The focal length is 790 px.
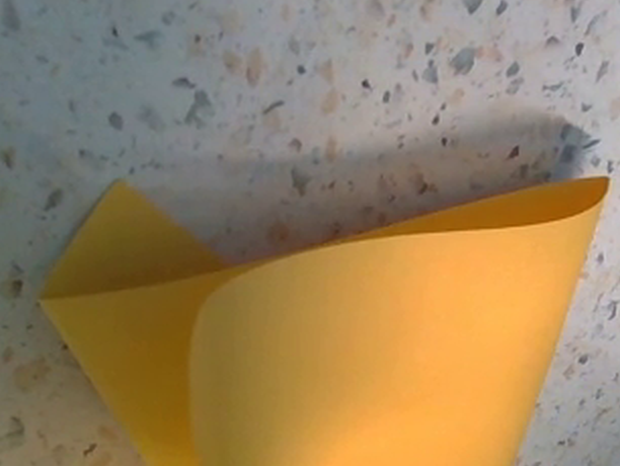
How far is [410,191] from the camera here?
0.11m

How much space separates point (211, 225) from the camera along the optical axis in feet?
0.30

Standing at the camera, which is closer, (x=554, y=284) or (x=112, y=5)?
(x=112, y=5)

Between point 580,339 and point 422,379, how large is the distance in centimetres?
4.7

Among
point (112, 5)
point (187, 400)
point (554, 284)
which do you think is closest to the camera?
point (112, 5)

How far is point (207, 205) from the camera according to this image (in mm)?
89

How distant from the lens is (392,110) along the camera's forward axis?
9.9cm

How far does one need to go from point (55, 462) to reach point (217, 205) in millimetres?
37

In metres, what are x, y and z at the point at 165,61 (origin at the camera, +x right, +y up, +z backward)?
(-0.014, 0.017, -0.079)

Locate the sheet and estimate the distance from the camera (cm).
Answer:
(369, 406), 11.2 cm

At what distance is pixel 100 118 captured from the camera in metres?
0.08

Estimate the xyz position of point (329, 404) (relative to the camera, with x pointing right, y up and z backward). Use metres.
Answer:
(0.003, -0.023, -0.107)

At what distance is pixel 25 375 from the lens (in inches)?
3.31

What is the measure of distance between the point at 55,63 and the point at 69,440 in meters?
0.04

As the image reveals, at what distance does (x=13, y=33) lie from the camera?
6.9 cm

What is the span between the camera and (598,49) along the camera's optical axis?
0.12 m

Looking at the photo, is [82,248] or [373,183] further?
[373,183]

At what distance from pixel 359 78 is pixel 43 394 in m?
0.05
